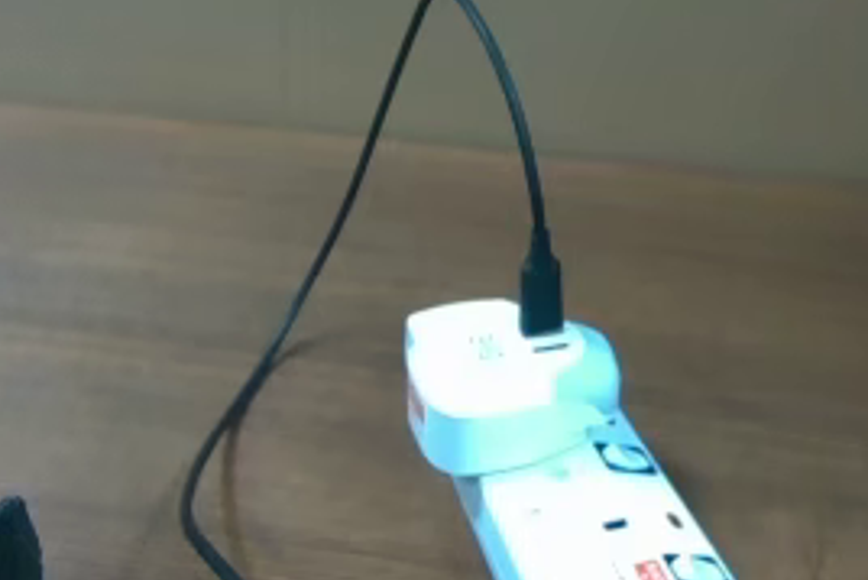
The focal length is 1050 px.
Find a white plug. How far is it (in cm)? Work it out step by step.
Position in the image: (510, 396)
Edges: (408, 391), (618, 380)
Apparent span = sqrt((618 - 408)^2 + (391 - 380)^2) = 210 px
True span ≈ 7.0 cm
Depth = focal length * true span / apparent span = 1050 * 7.0 / 210 = 35.0 cm
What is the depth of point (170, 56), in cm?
65.6
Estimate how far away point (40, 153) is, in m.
0.609
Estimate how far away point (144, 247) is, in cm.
51.9
